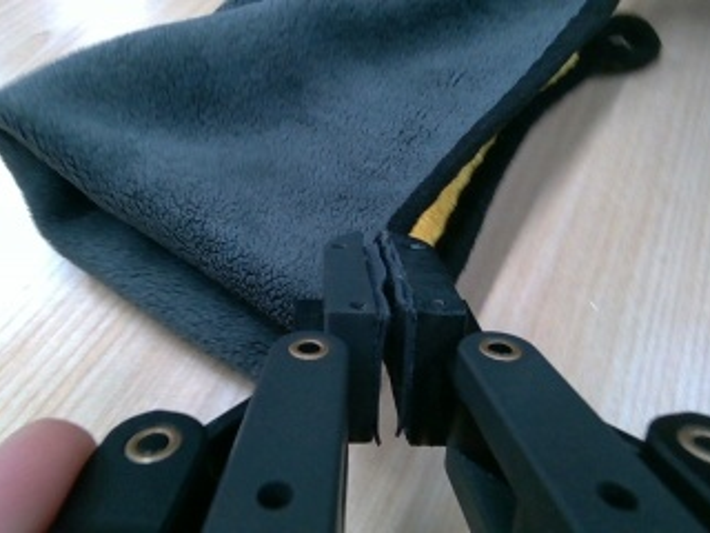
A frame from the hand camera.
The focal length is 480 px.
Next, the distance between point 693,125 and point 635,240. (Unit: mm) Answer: 66 mm
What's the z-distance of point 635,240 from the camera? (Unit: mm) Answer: 158 mm
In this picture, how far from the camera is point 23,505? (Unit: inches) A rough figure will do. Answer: 2 in
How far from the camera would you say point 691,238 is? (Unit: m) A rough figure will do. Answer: 0.16 m
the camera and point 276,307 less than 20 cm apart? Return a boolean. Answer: true
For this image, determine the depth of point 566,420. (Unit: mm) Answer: 57 mm
